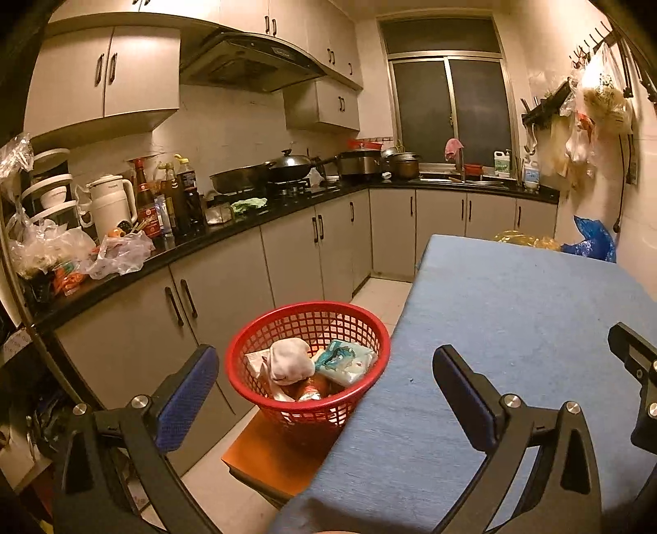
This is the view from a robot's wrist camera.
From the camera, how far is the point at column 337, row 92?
approximately 1.66 metres
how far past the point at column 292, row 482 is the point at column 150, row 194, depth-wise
approximately 0.38 metres
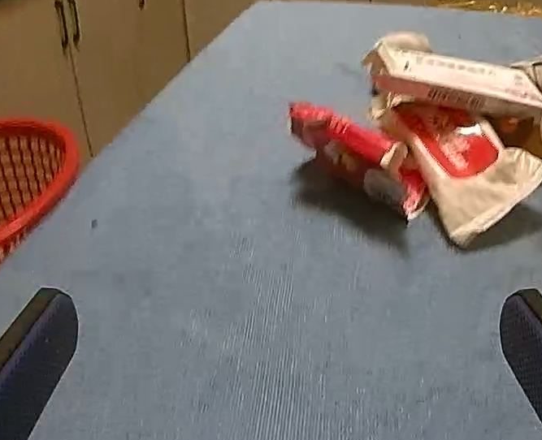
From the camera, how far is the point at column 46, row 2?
approximately 1.02 metres
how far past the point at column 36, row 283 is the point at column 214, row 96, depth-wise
approximately 0.18 metres
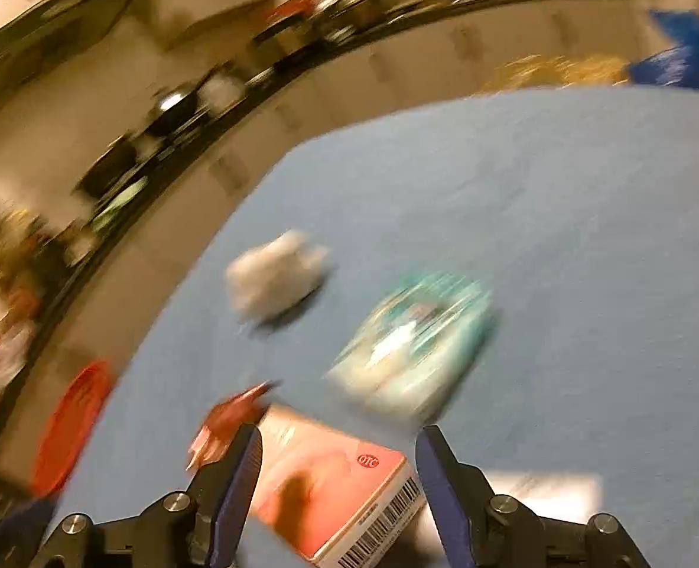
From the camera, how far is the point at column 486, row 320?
approximately 0.18 metres
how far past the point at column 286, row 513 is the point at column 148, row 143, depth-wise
approximately 1.15 metres
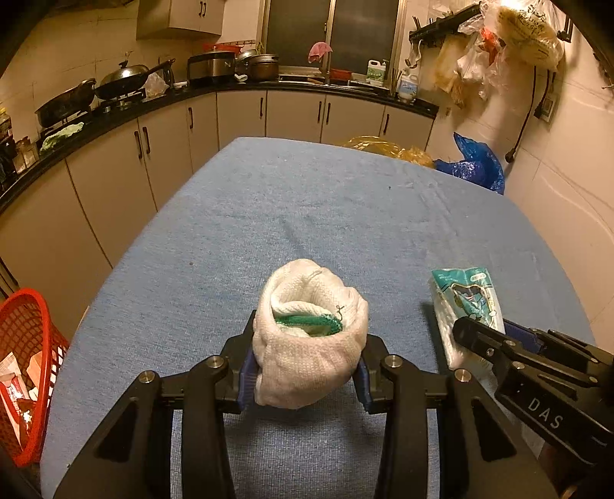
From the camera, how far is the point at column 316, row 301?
approximately 0.09 metres
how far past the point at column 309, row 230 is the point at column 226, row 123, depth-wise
approximately 1.11 metres
